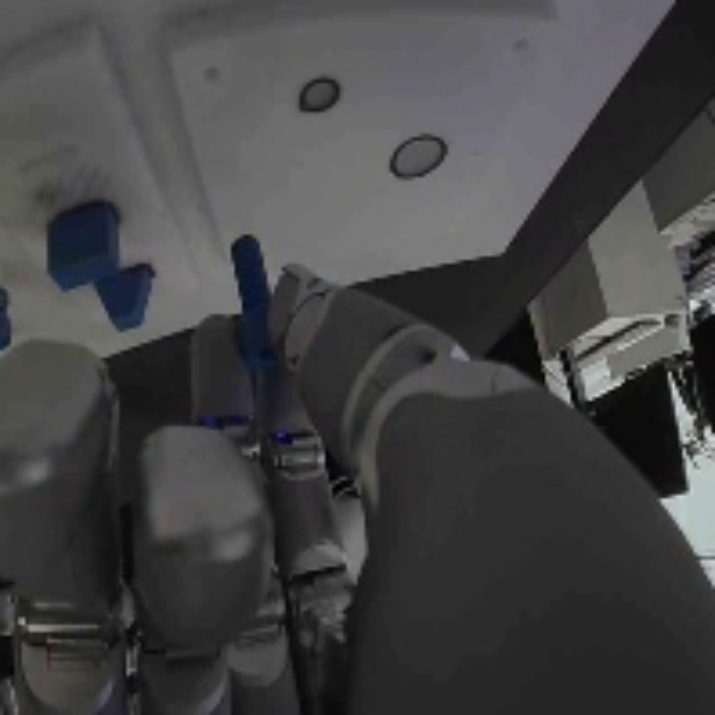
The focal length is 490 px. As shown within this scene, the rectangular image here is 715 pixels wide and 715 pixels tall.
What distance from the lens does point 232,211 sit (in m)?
0.18

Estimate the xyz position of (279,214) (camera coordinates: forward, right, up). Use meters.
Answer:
(0.194, -0.031, 0.046)

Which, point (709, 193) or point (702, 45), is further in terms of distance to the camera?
point (709, 193)

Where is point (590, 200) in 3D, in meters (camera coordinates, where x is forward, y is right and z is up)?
(0.261, 0.132, 0.078)

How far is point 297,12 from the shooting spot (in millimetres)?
119

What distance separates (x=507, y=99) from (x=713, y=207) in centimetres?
102.6

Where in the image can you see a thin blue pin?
(247, 308)

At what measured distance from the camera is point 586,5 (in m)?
0.14

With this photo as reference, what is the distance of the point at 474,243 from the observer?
274mm

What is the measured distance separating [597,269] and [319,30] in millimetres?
1265

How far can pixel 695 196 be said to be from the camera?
869 millimetres

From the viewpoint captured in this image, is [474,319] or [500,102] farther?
[474,319]

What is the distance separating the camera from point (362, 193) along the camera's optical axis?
0.646 ft

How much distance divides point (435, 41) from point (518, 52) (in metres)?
0.03

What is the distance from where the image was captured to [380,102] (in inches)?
6.07

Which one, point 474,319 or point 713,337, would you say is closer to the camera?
point 474,319

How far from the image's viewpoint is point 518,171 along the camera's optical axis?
0.709ft

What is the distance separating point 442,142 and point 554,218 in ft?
0.41
